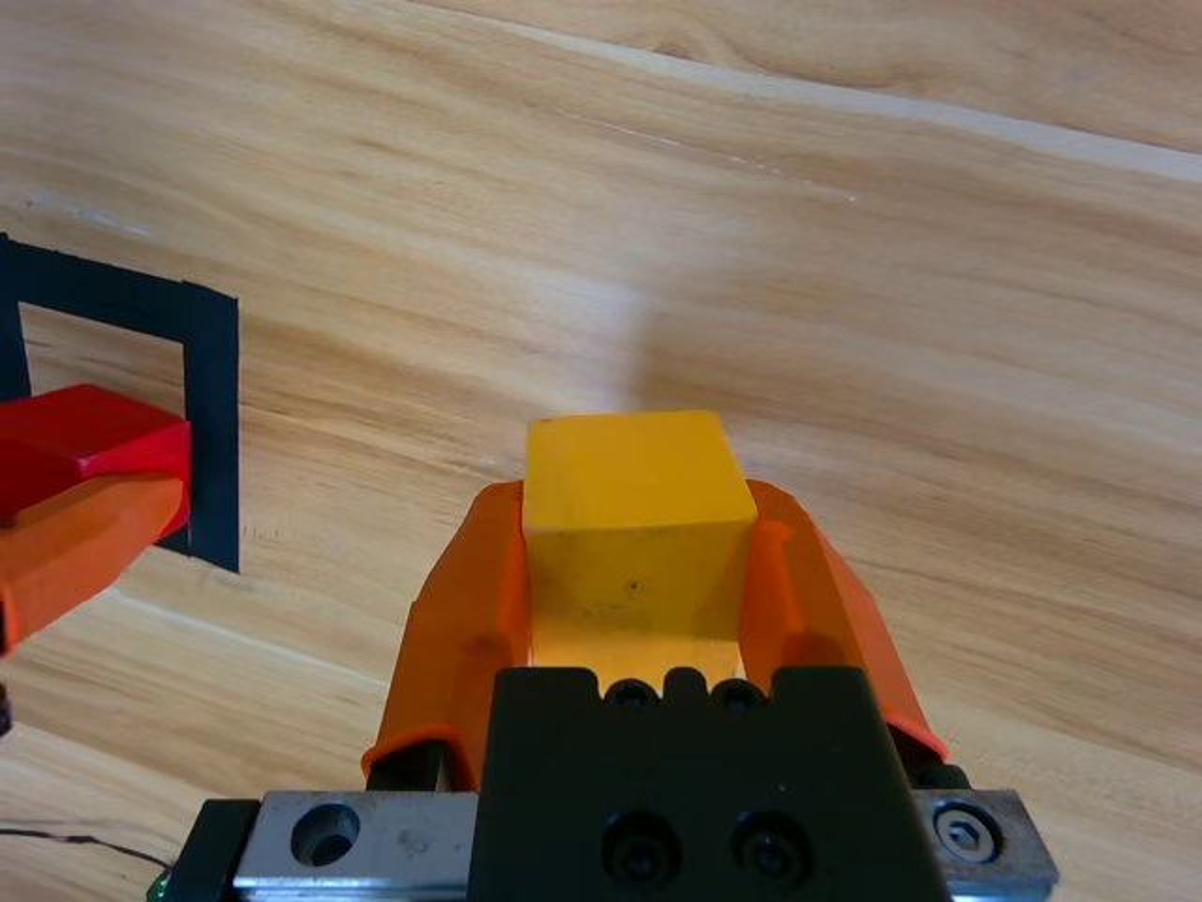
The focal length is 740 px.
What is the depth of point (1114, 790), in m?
0.223
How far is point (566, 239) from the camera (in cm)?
19.6
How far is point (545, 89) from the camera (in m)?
0.183
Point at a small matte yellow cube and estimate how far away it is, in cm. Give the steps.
Pixel: (635, 508)
Edges: (529, 555), (747, 545)
Span in pixels = √((747 − 529)² + (555 − 545)²) = 218 px
Physical span ≈ 3.8 cm
Depth = focal length × physical span ÷ span in pixels = 740 × 3.8 ÷ 218 = 12.9 cm
